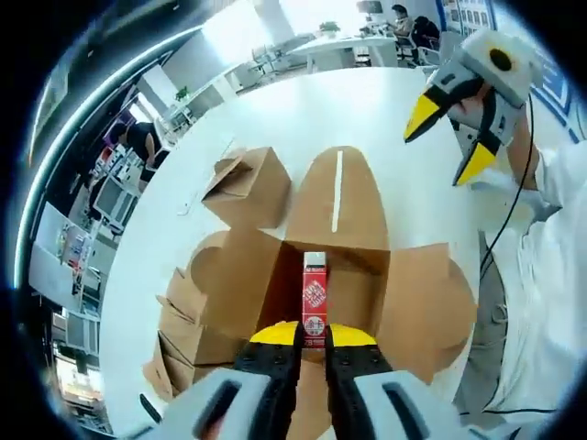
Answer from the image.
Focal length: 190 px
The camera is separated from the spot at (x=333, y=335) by 0.090m.
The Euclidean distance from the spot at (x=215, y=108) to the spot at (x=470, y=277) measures 1.244m.
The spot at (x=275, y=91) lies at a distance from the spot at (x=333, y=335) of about 0.839m.
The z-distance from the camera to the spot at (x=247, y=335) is 0.142m.
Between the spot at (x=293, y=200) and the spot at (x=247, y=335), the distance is 0.217m.
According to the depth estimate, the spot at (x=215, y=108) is 0.828m from the camera.
